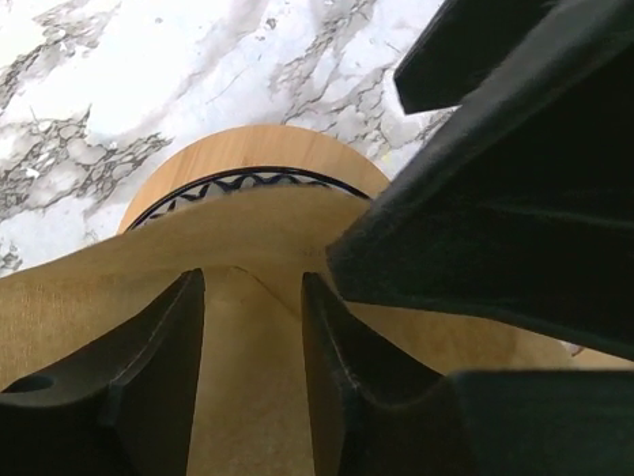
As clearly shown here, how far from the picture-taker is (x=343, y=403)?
0.07 meters

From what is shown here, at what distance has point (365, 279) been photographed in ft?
0.32

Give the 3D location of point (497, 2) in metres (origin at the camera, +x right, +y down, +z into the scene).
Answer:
(0.044, -0.057, 0.130)

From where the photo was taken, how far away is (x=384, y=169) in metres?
0.35

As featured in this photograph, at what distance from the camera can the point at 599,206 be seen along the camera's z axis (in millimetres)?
72

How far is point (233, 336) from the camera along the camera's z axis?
15.6cm

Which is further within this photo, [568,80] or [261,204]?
[261,204]

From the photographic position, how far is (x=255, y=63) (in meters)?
0.35

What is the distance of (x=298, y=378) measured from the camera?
157 millimetres

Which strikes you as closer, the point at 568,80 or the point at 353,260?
the point at 568,80

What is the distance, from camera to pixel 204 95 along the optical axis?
34.3 cm

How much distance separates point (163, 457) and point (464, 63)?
4.68 inches

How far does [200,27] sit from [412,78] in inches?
9.51

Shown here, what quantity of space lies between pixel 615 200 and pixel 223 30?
322 mm

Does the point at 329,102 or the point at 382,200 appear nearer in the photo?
the point at 382,200

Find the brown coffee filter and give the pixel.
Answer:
(245,240)

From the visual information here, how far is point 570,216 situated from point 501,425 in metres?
0.05

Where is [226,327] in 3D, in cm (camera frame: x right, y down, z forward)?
(-2.7, 2.6, 15.5)
